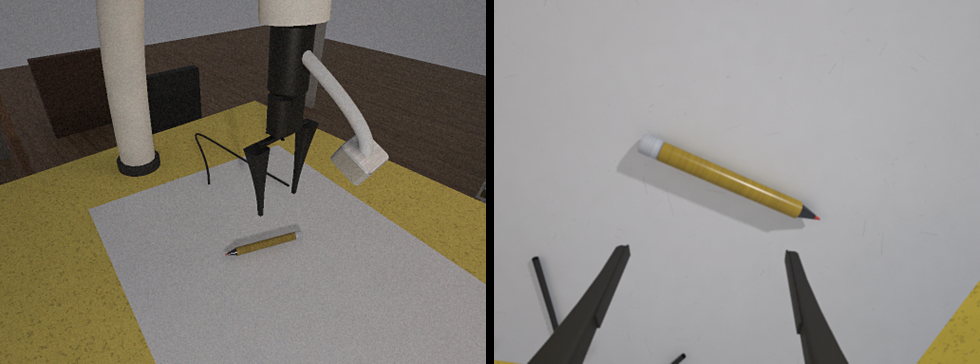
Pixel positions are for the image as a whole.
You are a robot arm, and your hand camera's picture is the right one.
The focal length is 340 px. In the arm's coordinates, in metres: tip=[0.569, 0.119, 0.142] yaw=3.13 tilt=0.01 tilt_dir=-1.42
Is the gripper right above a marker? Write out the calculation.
Marker: pixel (723, 177)
Going straight down, the gripper lands at: (718, 173)
Error right in the image ~ 0.004 m
Error up in the image ~ -0.003 m
Image right, in the arm's axes = (cos(yaw), sin(yaw)) = (cos(3.13), sin(3.13)) = (-1.000, 0.012)
Image up, in the arm's axes = (-sin(yaw), cos(yaw)) = (-0.012, -1.000)
Move = error right * image right + error up * image up = 0.004 * (-1.000, 0.012) + (-0.003) * (-0.012, -1.000) = (-0.004, 0.003) m
New position = tip + move = (0.569, 0.119) + (-0.004, 0.003) = (0.565, 0.122) m
Length of the move = sqrt((-0.004)**2 + 0.003**2) = 0.005 m
Lined up (within 0.02 m)? 0.005 < 0.02, so yes
